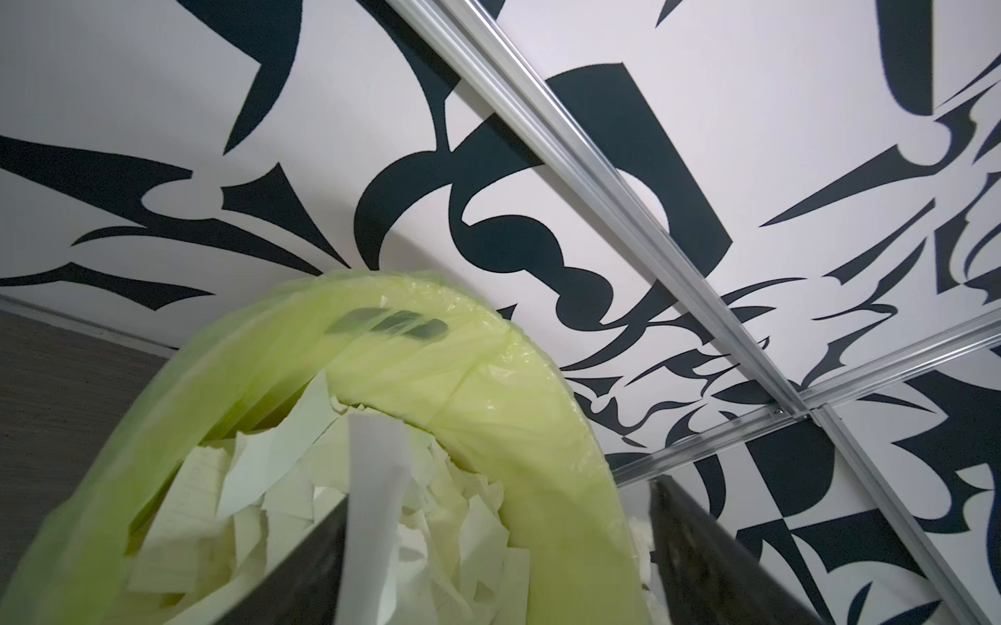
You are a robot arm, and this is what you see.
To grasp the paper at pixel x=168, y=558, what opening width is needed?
My estimate is 2.7 cm.
